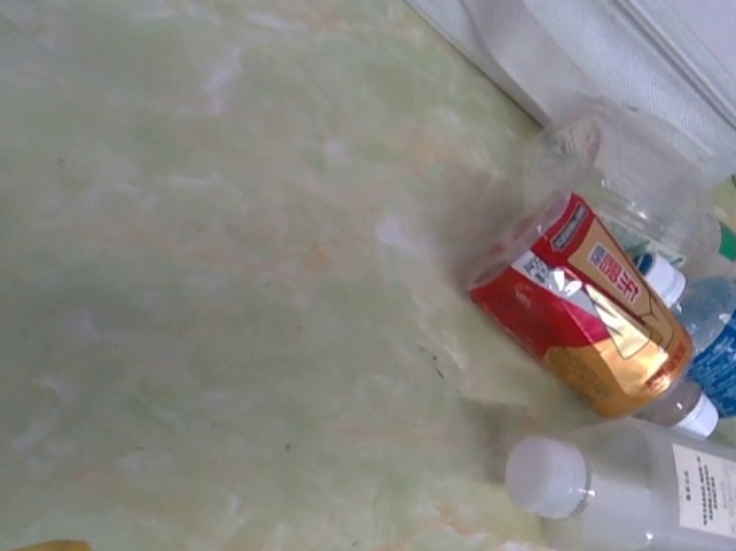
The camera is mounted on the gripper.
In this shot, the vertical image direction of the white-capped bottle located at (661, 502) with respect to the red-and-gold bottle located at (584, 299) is down.
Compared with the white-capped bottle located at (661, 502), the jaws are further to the left in the image.
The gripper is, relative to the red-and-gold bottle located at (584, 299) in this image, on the left.
